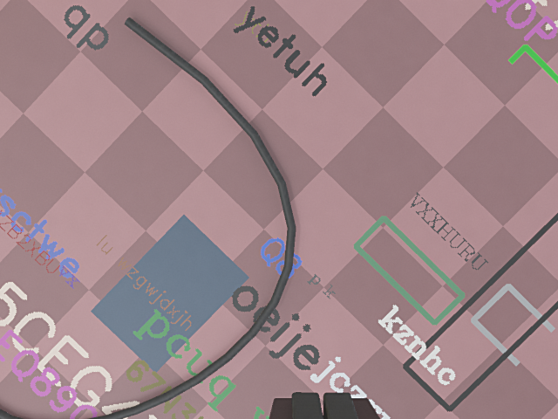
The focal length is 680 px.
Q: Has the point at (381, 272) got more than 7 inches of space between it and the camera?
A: Yes
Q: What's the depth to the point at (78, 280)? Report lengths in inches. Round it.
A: 15 inches
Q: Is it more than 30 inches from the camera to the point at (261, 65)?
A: No
